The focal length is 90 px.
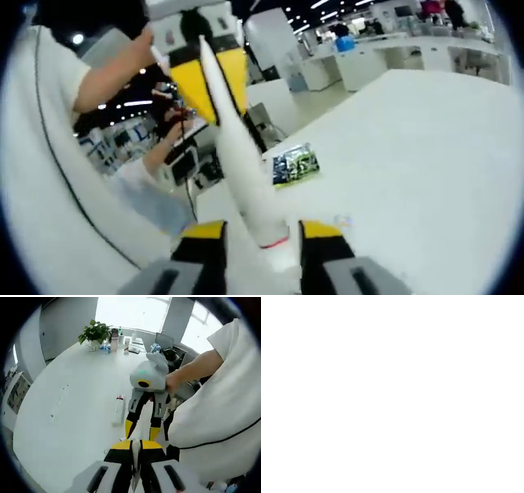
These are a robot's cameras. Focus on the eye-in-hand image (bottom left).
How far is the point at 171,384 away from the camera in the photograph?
0.209 meters

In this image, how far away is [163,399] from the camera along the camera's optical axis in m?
0.191

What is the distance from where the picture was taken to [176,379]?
0.704 ft

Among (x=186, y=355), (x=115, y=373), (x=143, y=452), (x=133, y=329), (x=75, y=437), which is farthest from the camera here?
(x=133, y=329)

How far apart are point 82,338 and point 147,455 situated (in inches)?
42.68

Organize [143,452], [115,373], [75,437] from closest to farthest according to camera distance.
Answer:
1. [143,452]
2. [75,437]
3. [115,373]

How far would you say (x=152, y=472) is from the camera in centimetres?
4.5

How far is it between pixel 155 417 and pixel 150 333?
2.257 m

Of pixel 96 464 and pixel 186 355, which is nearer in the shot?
pixel 96 464

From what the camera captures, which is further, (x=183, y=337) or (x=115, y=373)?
(x=183, y=337)

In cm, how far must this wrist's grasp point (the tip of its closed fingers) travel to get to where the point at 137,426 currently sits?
25.6

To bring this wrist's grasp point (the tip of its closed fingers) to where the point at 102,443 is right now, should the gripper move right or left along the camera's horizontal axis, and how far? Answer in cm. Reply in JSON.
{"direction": "left", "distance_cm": 12.3}

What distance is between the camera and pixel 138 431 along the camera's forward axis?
1.173 feet

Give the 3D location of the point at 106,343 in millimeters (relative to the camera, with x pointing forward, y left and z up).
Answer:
(745, 304, 619)

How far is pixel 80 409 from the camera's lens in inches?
14.33

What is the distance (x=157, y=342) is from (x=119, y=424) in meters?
1.747

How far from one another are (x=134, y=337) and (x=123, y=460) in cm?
164.0

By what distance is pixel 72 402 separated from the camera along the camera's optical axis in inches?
14.69

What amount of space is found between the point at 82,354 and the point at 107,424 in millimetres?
814

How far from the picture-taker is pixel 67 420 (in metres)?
0.314

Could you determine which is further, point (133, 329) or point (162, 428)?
point (133, 329)

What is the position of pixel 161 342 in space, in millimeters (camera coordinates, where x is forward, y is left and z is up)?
(1417, -553, 1182)

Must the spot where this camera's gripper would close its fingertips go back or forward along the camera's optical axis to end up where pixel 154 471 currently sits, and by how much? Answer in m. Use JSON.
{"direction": "back", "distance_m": 0.080}

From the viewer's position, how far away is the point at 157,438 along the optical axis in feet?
1.150

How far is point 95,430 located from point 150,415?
26.5 centimetres

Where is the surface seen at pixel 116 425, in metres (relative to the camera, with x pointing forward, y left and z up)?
(0.356, 0.078, -0.109)

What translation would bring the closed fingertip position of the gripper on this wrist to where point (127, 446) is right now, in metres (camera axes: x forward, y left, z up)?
(-0.036, 0.005, -0.001)
